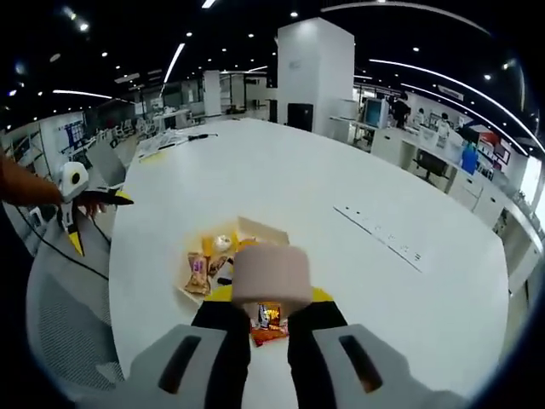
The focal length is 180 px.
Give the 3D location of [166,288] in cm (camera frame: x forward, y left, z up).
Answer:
(26.3, 18.8, -14.8)

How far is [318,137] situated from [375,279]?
1.025m

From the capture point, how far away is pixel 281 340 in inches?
8.03

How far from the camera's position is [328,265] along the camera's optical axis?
1.037 ft

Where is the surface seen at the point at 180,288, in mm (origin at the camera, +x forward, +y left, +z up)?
(238, 141, -128)

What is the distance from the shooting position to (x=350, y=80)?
2.522 meters

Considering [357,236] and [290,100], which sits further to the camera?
[290,100]

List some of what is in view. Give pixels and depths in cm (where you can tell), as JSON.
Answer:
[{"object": "brown packet", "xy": [197, 273], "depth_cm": 26.8}, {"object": "tray", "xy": [255, 228], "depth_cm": 36.4}, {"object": "roll", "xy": [272, 273]}, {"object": "long white strip", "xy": [379, 233], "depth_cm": 38.1}, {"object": "mesh chair", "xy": [68, 314]}]

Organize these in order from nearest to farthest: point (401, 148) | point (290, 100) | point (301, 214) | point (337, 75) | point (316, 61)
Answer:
point (301, 214), point (401, 148), point (316, 61), point (337, 75), point (290, 100)

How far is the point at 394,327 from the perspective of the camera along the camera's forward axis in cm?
19.3

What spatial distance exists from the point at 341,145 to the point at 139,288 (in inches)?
44.34

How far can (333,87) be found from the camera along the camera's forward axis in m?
2.426

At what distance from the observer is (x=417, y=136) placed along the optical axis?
64.06 inches

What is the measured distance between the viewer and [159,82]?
14.998 ft

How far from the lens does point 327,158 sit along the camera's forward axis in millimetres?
773

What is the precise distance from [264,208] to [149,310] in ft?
1.167

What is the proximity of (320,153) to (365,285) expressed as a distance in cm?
68.9

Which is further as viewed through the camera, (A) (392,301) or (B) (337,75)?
(B) (337,75)
